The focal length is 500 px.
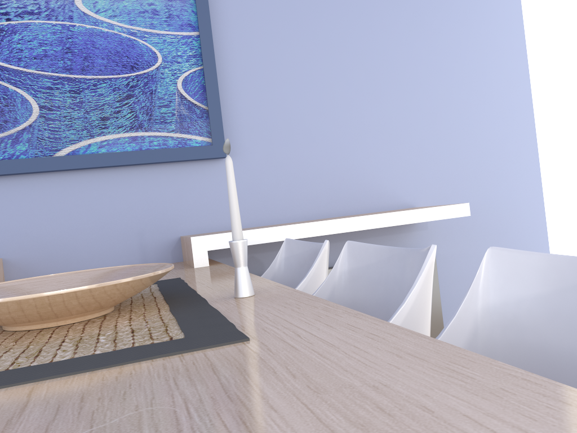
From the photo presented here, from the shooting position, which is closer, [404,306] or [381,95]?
[404,306]

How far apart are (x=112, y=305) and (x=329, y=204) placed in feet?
5.63

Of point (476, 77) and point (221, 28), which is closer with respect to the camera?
point (221, 28)

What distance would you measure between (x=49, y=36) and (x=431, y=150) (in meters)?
2.00

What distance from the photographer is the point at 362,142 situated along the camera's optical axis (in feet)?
8.85

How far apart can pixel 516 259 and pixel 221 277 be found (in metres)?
0.93

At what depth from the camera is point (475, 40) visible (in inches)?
115

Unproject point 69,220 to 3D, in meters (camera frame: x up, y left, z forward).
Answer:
(-0.02, 0.99, 2.26)

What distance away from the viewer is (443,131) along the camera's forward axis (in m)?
2.85

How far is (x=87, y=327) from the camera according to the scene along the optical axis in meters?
0.92

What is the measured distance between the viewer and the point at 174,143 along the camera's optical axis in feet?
7.66

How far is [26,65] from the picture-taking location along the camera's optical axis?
2.16m

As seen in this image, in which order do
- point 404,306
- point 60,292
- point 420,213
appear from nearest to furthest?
point 60,292 < point 404,306 < point 420,213

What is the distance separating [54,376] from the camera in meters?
0.62

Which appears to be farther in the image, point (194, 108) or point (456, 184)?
point (456, 184)

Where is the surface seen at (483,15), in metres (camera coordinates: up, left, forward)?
(1.19, -1.15, 2.95)

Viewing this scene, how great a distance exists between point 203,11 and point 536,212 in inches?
87.6

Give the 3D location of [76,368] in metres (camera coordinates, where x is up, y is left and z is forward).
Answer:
(-0.19, 0.27, 0.64)

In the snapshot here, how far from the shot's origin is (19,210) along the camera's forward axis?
7.21 feet

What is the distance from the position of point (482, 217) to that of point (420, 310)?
212 centimetres

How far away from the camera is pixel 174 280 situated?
5.10 ft

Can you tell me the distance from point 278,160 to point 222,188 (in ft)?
1.07

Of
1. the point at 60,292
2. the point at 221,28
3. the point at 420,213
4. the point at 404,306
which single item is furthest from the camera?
the point at 221,28
